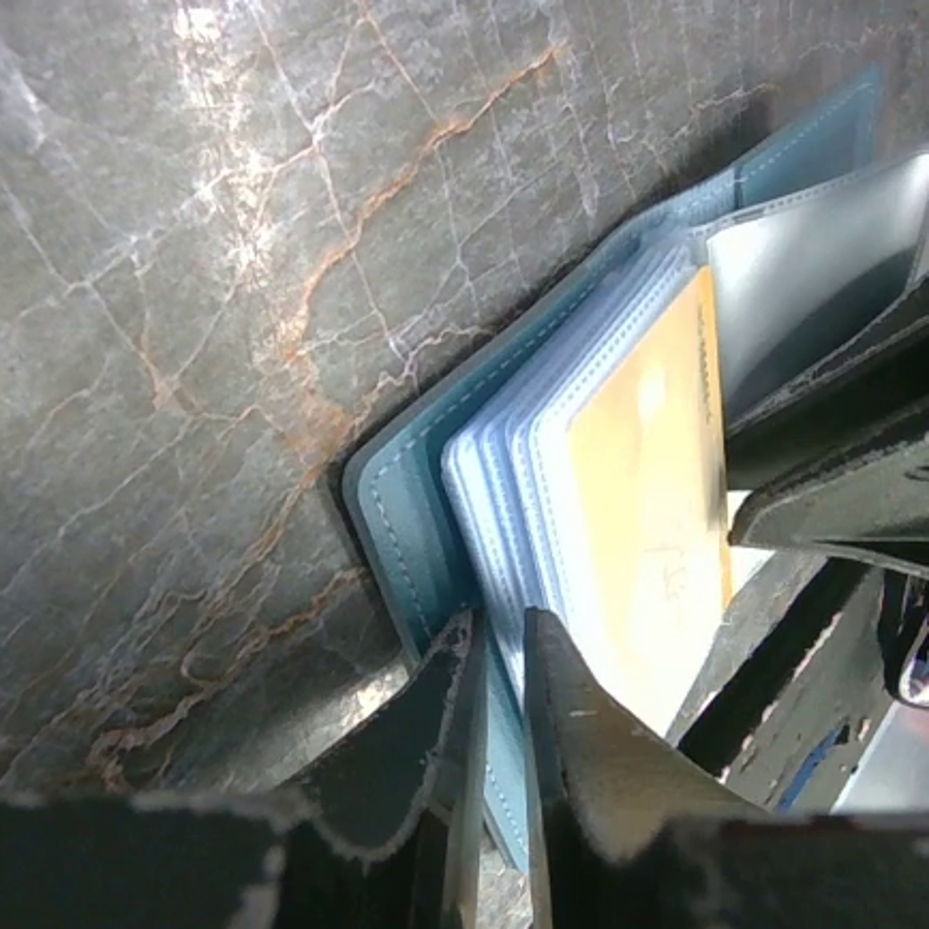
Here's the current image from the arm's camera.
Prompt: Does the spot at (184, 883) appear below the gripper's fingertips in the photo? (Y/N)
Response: Y.

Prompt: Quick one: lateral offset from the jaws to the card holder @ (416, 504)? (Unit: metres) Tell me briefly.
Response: Approximately 0.012 meters left.

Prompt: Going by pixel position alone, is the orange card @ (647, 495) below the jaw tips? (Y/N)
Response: N.

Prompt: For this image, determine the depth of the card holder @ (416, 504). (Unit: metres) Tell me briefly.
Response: 0.133 meters from the camera.

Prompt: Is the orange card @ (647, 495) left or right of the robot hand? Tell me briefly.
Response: Right!

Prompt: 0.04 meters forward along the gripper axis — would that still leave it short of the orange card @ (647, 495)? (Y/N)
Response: N

